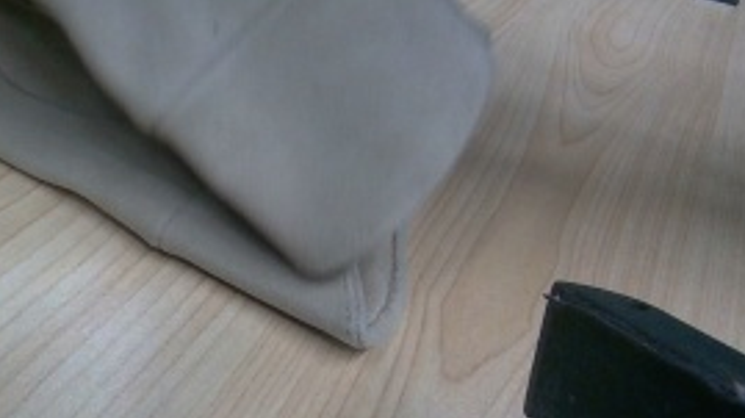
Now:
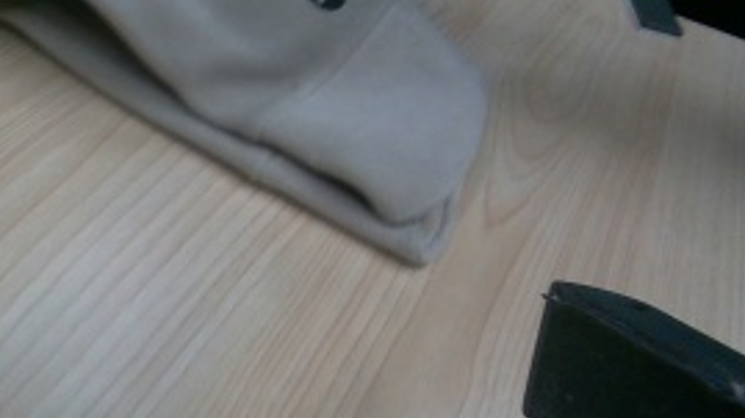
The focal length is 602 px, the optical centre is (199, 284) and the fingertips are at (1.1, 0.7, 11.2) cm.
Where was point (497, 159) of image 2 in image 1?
[567, 90]
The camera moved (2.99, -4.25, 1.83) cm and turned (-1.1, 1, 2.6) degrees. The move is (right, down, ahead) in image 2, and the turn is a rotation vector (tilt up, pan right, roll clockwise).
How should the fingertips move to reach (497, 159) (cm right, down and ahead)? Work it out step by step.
Match in image 1: (567, 90)
Lens distortion: small
Without the rotation = (567, 90) rotated by (1.1, -1, -2.6) degrees = (546, 63)
Disparity in y = 63 − 159 = -96 px
Pixels from centre = 63 − 284 = -221 px
Depth = (focal length × move down − pixels from centre × move ahead) / disparity = (602 × (-4.25) − (-221) × 1.83) / (-96) = (-2558.5 − (-404.43)) / (-96) = -2154.07 / (-96) = 22.4 cm
Right of the camera = (x − centre x) × depth / focal length = (497 − 199) × 22.4 / 602 = 11.1 cm
Down from the camera = (y − centre y) × depth / focal length = (159 − 284) × 22.4 / 602 = -4.7 cm
Offset = (right, down, depth) − fingertips = (11.1, -4.7, 22.4) − (1.1, 0.7, 11.2) = (10.0, -5.4, 11.2) cm
Would the fingertips close on that exact spot? no
